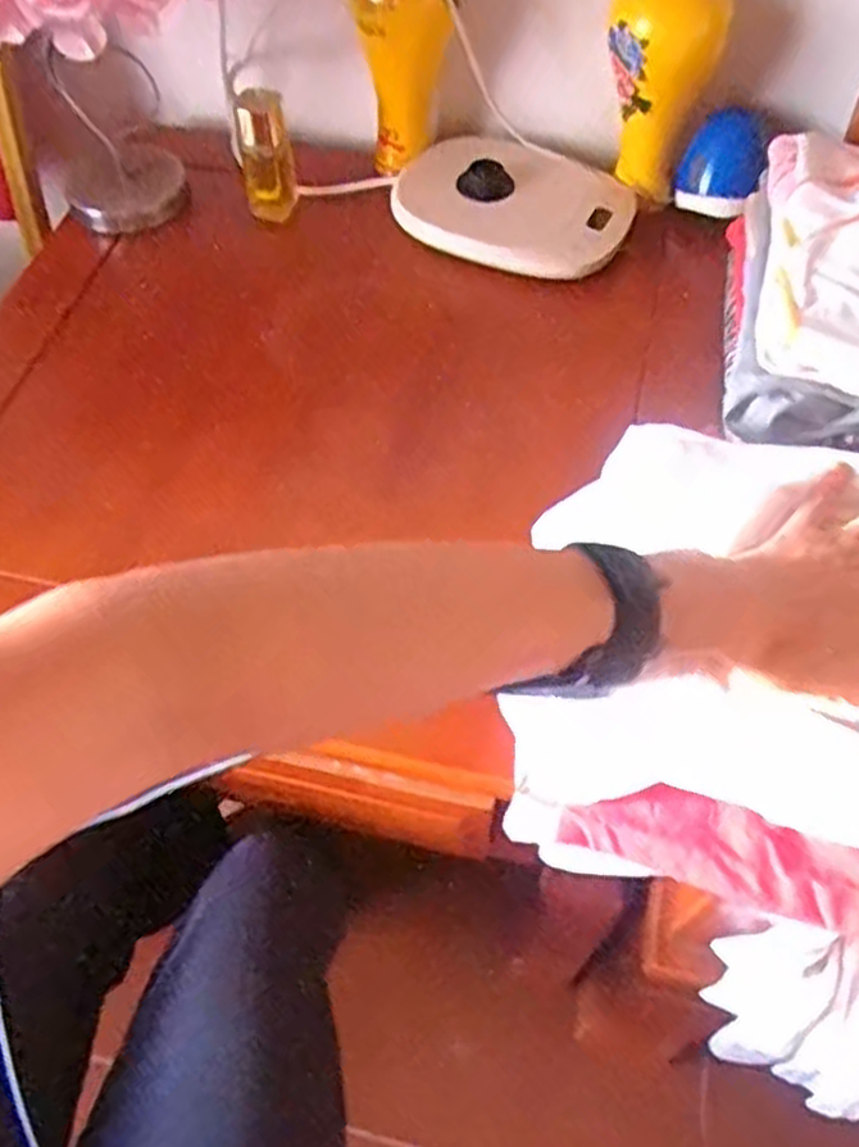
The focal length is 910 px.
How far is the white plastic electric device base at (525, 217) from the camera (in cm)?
87.0
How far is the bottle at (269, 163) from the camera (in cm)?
88.3
